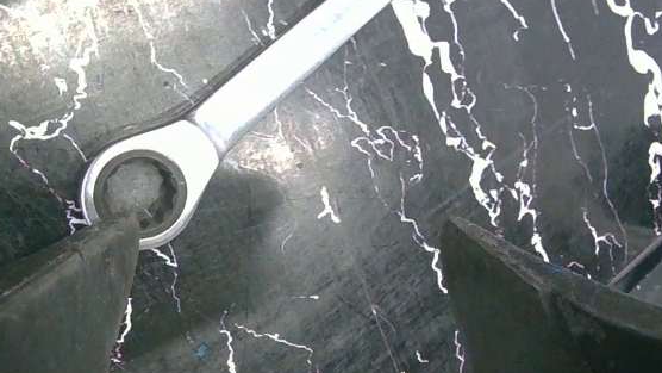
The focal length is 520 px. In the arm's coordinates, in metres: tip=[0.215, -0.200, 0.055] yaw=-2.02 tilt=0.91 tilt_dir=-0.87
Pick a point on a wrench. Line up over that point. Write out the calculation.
Wrench: at (276, 75)
Where the gripper would land: (235, 206)
Offset right in the image ≈ 0.014 m
Offset up in the image ≈ 0.048 m
Image right, in the arm's axes = (cos(yaw), sin(yaw)) = (cos(-2.02), sin(-2.02)) = (-0.434, -0.901)
Image up, in the arm's axes = (-sin(yaw), cos(yaw)) = (0.901, -0.434)
Move = offset right × image right + offset up × image up = 0.014 × (-0.434, -0.901) + 0.048 × (0.901, -0.434) = (0.037, -0.033) m
Goal = tip + move = (0.215, -0.200) + (0.037, -0.033) = (0.252, -0.233) m
Length of the move = √(0.037² + (-0.033)²) = 0.050 m
Lined up before moving (within 0.02 m)? 0.050 ≥ 0.02, so no
